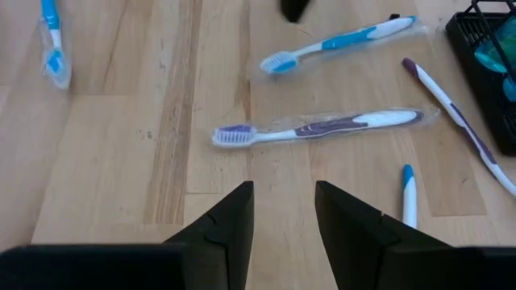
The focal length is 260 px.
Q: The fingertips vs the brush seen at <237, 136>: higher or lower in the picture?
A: The fingertips are lower in the picture.
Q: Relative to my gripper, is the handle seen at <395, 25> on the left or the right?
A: right
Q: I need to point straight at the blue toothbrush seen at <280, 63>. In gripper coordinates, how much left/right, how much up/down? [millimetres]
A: Go 7 millimetres to the right and 44 millimetres up.
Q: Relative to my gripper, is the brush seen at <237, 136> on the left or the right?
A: left
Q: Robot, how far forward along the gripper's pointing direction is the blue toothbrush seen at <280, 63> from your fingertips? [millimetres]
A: 141 millimetres or so.
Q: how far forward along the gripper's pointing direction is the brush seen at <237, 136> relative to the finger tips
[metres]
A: That'd be 0.085 metres.
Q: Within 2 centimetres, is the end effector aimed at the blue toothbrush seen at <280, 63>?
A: nope
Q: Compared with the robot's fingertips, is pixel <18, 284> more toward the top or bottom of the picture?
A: Pixel <18, 284> is nearer the bottom of the picture than the robot's fingertips.
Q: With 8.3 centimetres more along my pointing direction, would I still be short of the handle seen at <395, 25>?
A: yep
